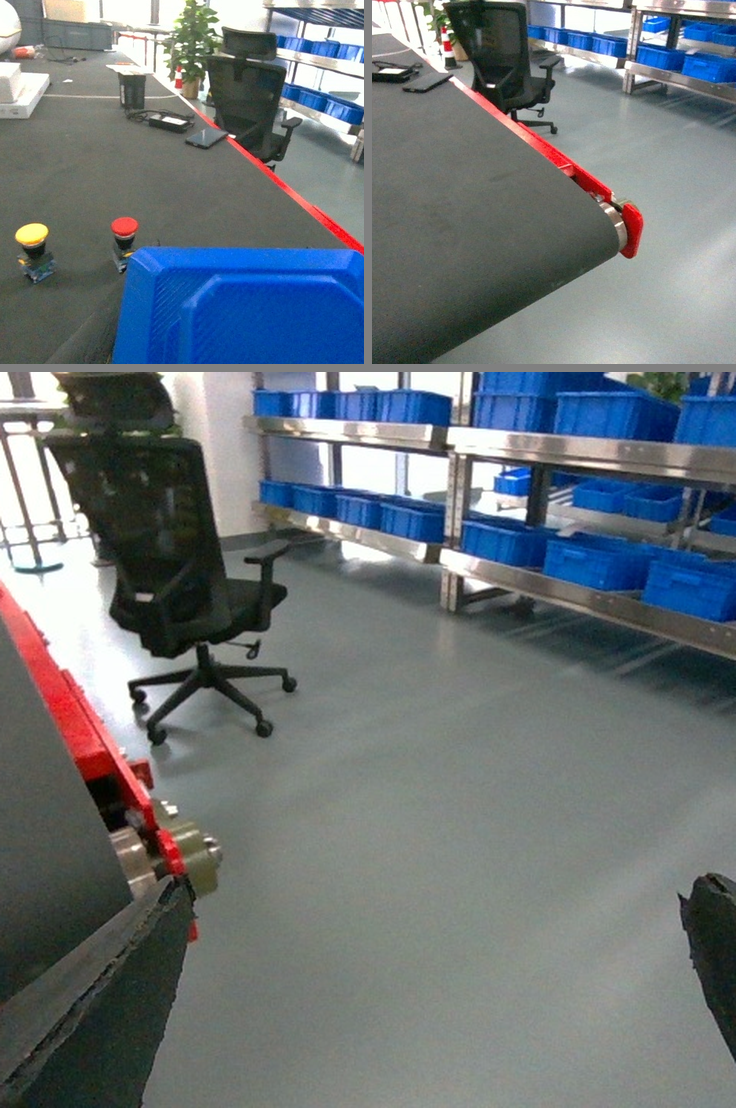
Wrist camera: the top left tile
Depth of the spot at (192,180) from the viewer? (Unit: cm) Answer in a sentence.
From where the picture was taken, the spot at (192,180) is about 78.9 cm away.
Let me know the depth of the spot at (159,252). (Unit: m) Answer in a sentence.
The spot at (159,252) appears at a camera distance of 0.083 m.
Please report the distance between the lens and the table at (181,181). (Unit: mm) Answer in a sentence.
The range from the camera to the table at (181,181) is 774 mm.
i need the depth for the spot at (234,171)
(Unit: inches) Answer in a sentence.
From the lens, the spot at (234,171) is about 33.5 in away.
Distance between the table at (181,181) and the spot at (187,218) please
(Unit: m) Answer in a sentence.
The vector from the table at (181,181) to the spot at (187,218) has a length of 0.158 m.
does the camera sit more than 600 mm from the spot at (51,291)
No
